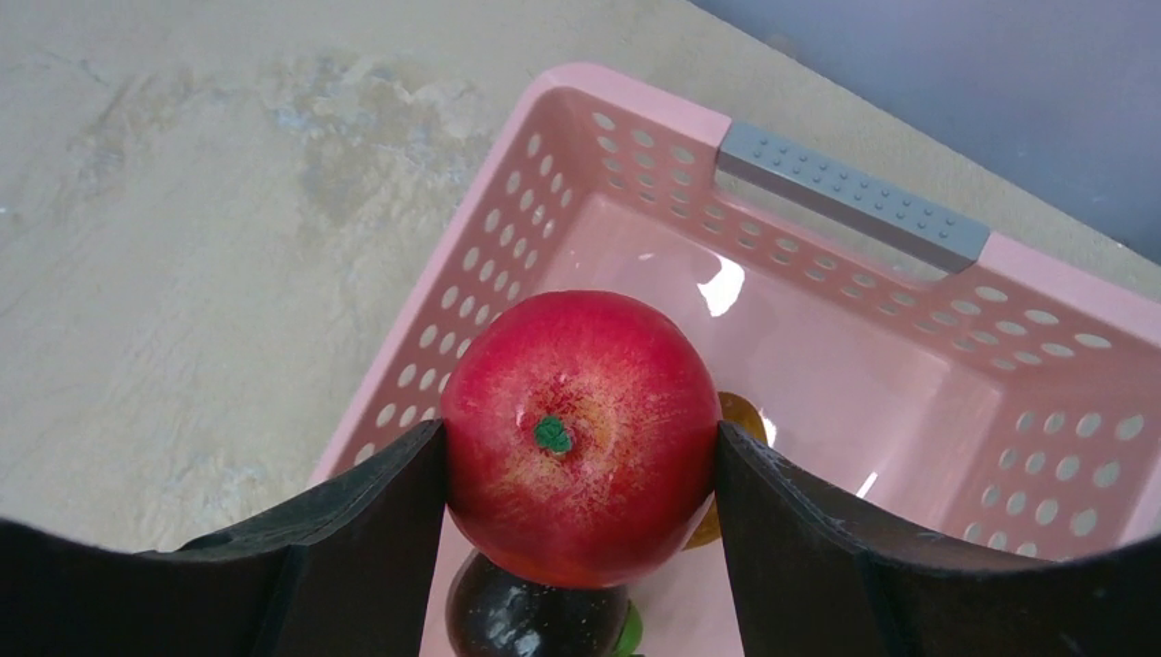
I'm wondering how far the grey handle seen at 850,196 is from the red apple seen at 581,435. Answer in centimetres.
My estimate is 11.1 centimetres.
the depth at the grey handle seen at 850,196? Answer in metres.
Roughly 0.170 metres.
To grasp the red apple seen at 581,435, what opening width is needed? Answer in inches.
Something like 2.2 inches.
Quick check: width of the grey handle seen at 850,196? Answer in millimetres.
Something like 15 millimetres.
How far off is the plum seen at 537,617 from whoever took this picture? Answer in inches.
Depth: 7.3 inches.
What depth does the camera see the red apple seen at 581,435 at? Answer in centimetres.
Depth: 11.6 centimetres.
